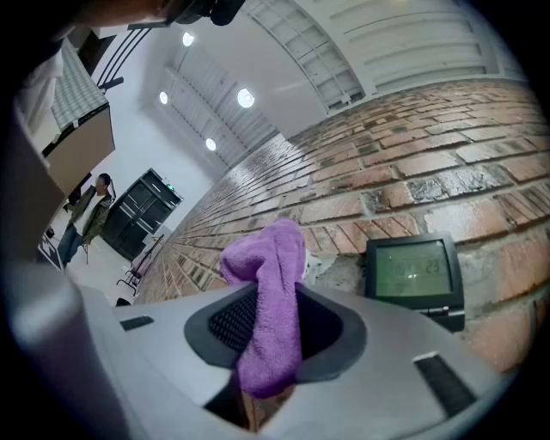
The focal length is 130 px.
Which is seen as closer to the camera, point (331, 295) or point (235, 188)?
point (331, 295)

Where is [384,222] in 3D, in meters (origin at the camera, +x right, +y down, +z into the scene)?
(0.134, 0.005, 0.133)

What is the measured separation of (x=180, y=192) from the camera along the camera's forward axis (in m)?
3.578

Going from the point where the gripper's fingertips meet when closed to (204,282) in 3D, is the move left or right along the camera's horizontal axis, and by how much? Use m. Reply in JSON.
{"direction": "left", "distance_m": 0.190}

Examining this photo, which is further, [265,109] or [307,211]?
[265,109]

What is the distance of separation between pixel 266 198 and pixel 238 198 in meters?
0.306

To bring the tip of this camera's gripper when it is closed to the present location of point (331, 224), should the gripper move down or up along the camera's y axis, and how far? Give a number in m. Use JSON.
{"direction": "up", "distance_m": 0.044}

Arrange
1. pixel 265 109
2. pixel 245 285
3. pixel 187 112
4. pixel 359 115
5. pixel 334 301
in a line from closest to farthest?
pixel 334 301
pixel 245 285
pixel 359 115
pixel 265 109
pixel 187 112

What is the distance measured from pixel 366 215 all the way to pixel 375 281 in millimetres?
95

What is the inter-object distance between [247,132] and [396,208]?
14.337ft

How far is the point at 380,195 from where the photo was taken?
0.159m

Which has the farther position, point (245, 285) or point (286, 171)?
point (286, 171)

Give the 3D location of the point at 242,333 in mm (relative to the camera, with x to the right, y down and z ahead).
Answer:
(-23, 78, 70)

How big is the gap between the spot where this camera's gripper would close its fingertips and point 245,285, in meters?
0.023

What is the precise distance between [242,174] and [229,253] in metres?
1.118

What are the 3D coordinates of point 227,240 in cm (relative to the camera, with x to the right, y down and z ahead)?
(-15.2, 6.8, 38.6)

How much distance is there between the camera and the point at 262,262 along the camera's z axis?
4.04 inches

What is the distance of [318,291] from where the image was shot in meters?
0.083

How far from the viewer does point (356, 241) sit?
5.63 inches

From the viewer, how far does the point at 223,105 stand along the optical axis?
296.5 cm

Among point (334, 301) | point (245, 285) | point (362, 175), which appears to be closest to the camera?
point (334, 301)

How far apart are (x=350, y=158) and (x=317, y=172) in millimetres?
87

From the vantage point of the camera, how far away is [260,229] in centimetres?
30.4

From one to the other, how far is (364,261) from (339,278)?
0.034 metres

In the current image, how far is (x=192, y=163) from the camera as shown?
391.3cm

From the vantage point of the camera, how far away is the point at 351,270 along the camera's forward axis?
0.405 ft

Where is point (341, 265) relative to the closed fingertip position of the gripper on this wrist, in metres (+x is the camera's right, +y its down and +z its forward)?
(0.082, 0.001, 0.028)
